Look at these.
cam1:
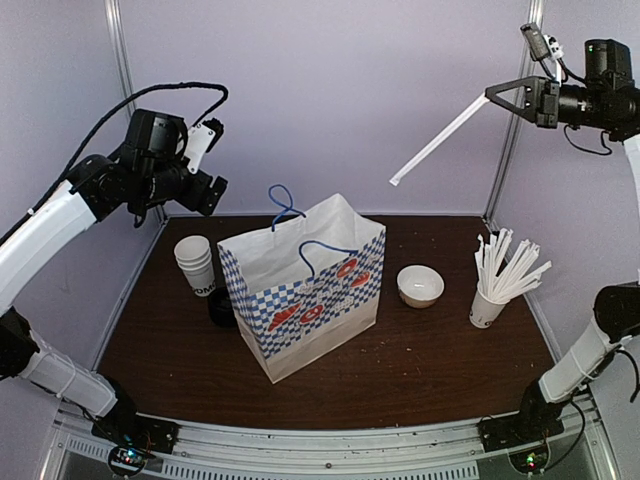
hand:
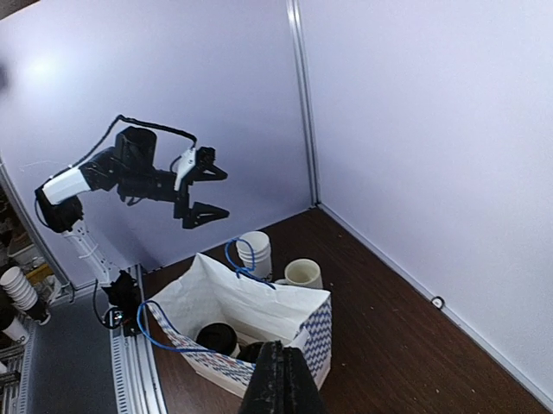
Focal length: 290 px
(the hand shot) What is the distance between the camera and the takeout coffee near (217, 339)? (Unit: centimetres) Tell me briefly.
From where the picture was taken, the takeout coffee near (217, 339) is about 55 centimeters away.
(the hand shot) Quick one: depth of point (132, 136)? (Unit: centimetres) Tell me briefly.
Point (132, 136) is at a depth of 43 centimeters.
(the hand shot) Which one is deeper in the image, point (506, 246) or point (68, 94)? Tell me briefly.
From the camera's viewpoint, the farther of point (68, 94) and point (506, 246) is point (68, 94).
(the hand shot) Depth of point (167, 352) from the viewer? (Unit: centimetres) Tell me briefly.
Point (167, 352) lies at roughly 66 centimeters from the camera.
